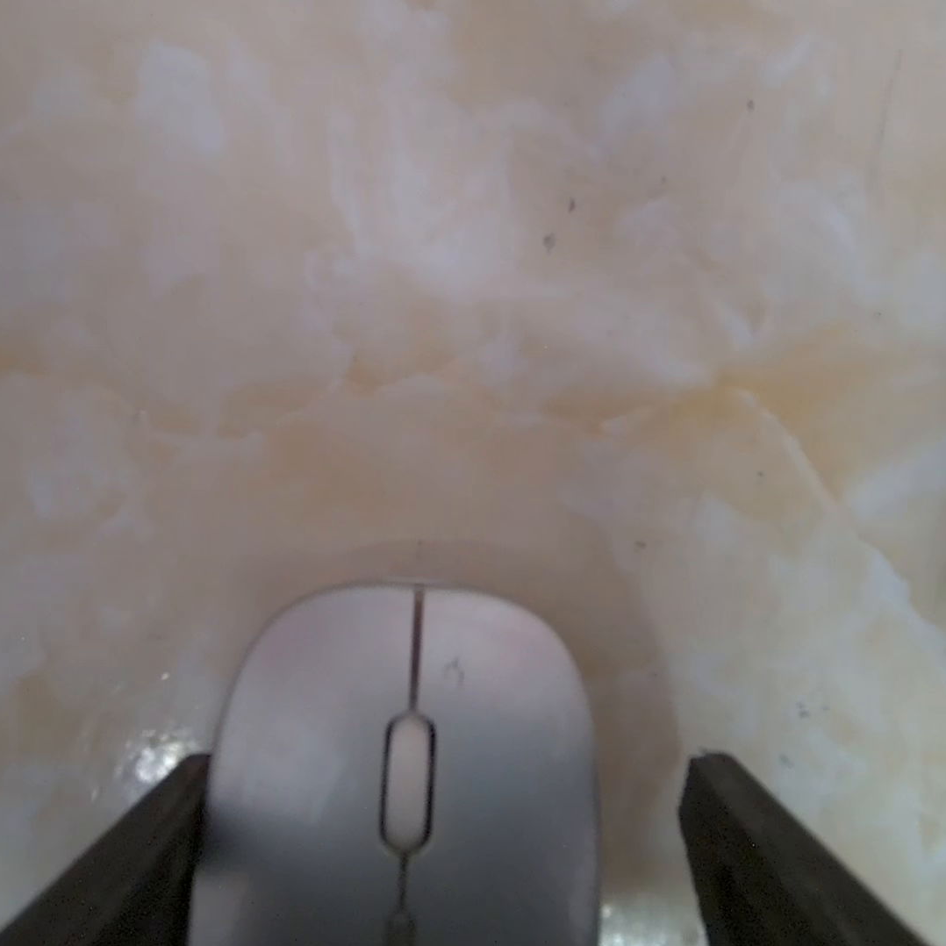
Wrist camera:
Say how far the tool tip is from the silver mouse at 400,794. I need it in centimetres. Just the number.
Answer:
1.7
